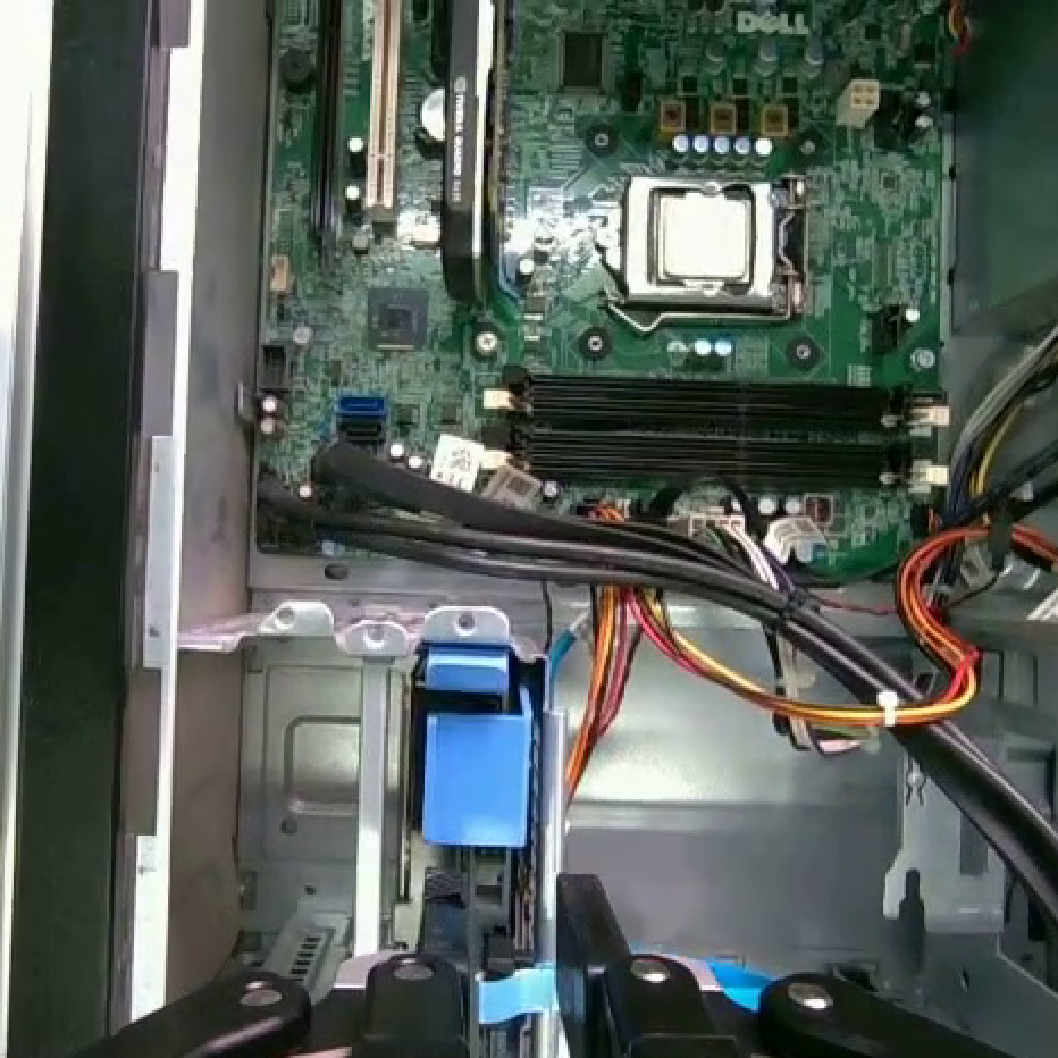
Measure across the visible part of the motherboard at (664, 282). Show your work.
True size ≈ 24.5 cm
Endpoints: (264, 275), (941, 288)
Size in the image = √((941 − 264)² + (288 − 275)²) = 677 px
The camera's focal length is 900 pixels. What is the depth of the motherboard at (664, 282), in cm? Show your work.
Distance from the camera = focal length × true size ÷ size in the image = 900 × 24.5 ÷ 677 = 32.6 cm
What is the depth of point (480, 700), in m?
0.182
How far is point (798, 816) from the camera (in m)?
0.335
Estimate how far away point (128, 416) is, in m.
0.165
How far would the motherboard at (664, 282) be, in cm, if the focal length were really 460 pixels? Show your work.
Distance from the camera = focal length × true size ÷ size in the image = 460 × 24.5 ÷ 677 = 16.6 cm
